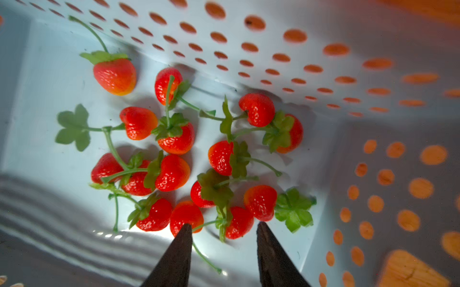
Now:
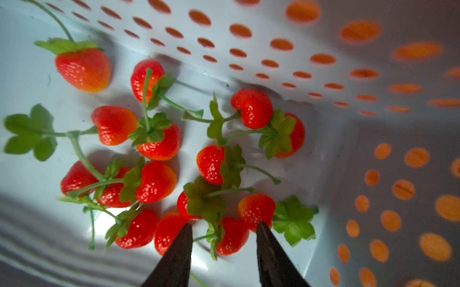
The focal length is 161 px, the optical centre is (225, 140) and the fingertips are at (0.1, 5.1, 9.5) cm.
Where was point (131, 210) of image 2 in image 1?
[150, 198]
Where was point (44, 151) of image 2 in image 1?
[82, 143]
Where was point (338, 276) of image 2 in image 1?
[333, 257]
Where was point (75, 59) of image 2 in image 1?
[110, 68]
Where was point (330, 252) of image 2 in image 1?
[327, 237]
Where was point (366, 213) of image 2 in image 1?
[356, 200]
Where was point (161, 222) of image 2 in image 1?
[176, 209]
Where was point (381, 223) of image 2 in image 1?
[368, 207]
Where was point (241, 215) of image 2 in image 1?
[247, 203]
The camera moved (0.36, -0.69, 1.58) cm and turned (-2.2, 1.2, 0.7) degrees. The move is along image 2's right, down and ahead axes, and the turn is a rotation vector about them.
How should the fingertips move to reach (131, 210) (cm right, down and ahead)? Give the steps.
In image 1: (150, 198)
Lens distortion: small
With the camera's turn undone = (150, 198) rotated by (2.2, -1.2, -0.7) degrees = (148, 193)
Shift in x = 148 − 131 = 17 px
Pixels from centre = 148 − 225 = -77 px
Depth = (focal length × move right − pixels from centre × move ahead) ÷ shift = (161 × 0.36 − (-77) × 1.58) ÷ 17 = (57.96 − (-121.66)) ÷ 17 = 179.62 ÷ 17 = 10.6 cm
Right of the camera ≈ -6.2 cm
Down from the camera ≈ 4.3 cm
Offset = (right, down, depth) − fingertips = (-6.2, 4.3, 10.6) − (0.1, 5.1, 9.5) = (-6.3, -0.8, 1.1) cm
Between the fingers? no
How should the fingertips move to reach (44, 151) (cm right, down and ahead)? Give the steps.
In image 1: (82, 143)
Lens distortion: small
With the camera's turn undone = (82, 143) rotated by (2.2, -1.2, -0.7) degrees = (76, 139)
Shift in x = 76 − 44 = 32 px
Pixels from centre = 76 − 225 = -149 px
Depth = (focal length × move right − pixels from centre × move ahead) ÷ shift = (161 × 0.36 − (-149) × 1.58) ÷ 32 = (57.96 − (-235.42)) ÷ 32 = 293.38 ÷ 32 = 9.2 cm
Right of the camera = (x − centre x) × depth ÷ focal length = (44 − 225) × 9.2 ÷ 161 = -10.3 cm
Down from the camera = (y − centre y) × depth ÷ focal length = (151 − 140) × 9.2 ÷ 161 = 0.6 cm
Offset = (right, down, depth) − fingertips = (-10.3, 0.6, 9.2) − (0.1, 5.1, 9.5) = (-10.4, -4.5, -0.3) cm
Between the fingers? no
